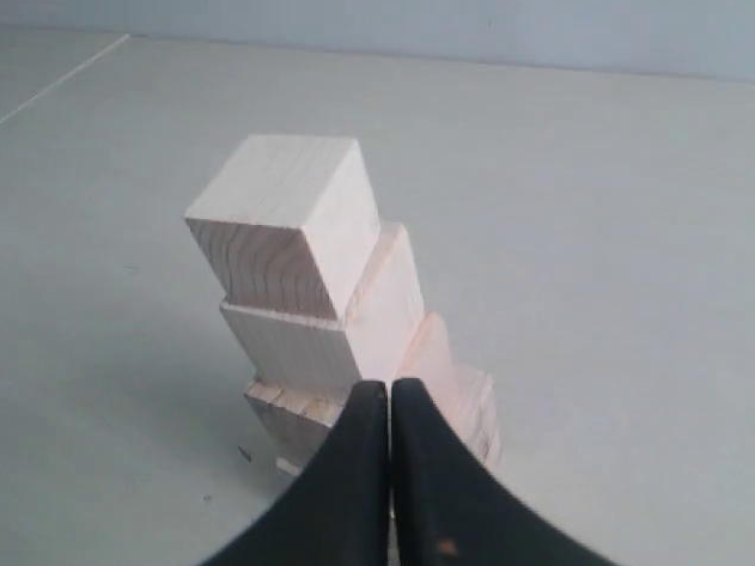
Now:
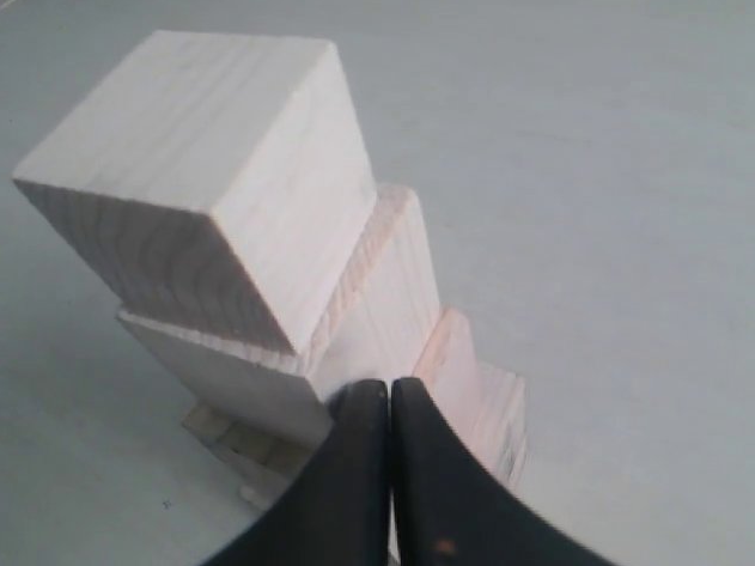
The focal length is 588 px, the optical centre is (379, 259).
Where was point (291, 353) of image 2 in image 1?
[334, 319]
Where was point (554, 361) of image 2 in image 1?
[521, 375]
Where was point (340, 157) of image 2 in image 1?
[361, 204]
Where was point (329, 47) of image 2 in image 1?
[354, 142]
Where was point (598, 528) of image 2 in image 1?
[558, 502]
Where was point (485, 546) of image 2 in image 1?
on the gripper
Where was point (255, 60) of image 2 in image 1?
[314, 151]
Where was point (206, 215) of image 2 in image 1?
[299, 230]
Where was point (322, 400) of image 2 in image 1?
[352, 350]
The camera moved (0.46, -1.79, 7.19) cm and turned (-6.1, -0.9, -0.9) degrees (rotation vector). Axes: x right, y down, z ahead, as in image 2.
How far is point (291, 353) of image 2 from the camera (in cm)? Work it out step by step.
Match in image 1: (334, 319)
Lens distortion: small
Without the rotation = (334, 319) rotated by (6.1, 0.9, 0.9) degrees = (343, 256)
Shift in y = 256 − 353 = -97 px
Pixels from centre = 256 − 259 = -3 px
Depth = (focal length × move down − pixels from centre × move ahead) ÷ shift = (588 × (-1.79) − (-3) × 7.19) ÷ (-97) = (-1052.52 − (-21.57)) ÷ (-97) = -1030.95 ÷ (-97) = 10.6 cm
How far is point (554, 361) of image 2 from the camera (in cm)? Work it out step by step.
Match in image 1: (521, 375)
Lens distortion: small
Without the rotation = (521, 375) rotated by (6.1, 0.9, 0.9) degrees = (527, 314)
Shift in y = 314 − 361 = -47 px
Pixels from centre = 314 − 259 = 55 px
Depth = (focal length × move down − pixels from centre × move ahead) ÷ shift = (588 × (-1.79) − 55 × 7.19) ÷ (-47) = (-1052.52 − 395.45) ÷ (-47) = -1447.97 ÷ (-47) = 30.8 cm
